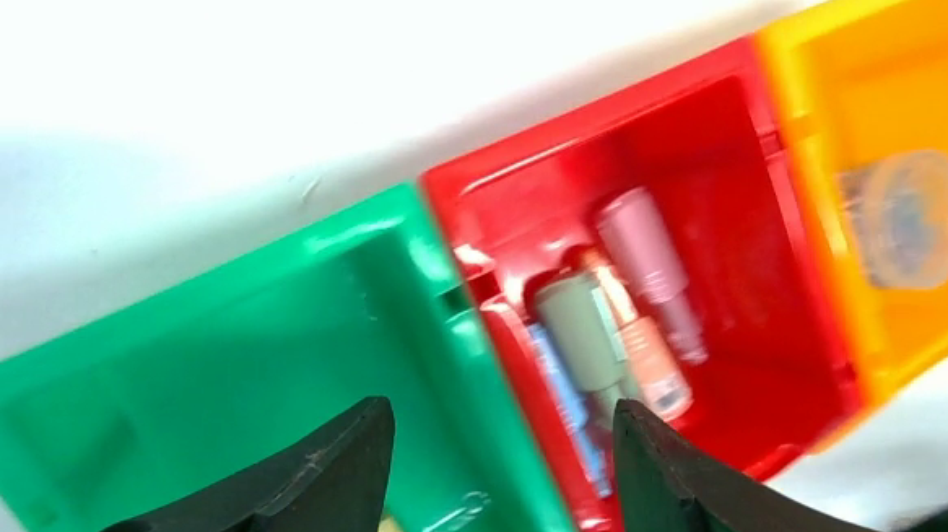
Along the approach vector, what's the offset from the TCP to the orange-yellow bin seen at 904,64 (meters)? Roughly is fine.
About 0.18 m along the axis.
lateral offset of the red bin seen at 688,135 from the gripper fingers (meters)? Roughly is fine.
For the red bin seen at 688,135: 0.07 m to the right.
By how much should the gripper move forward to bring its tips level with the red bin seen at 688,135 (meters)? Roughly is fine.
Estimated 0.12 m.
By how much, and which way, is the orange-yellow bin seen at 904,64 off to the side of the gripper (meters)? Roughly is fine.
Just about 0.17 m to the right.
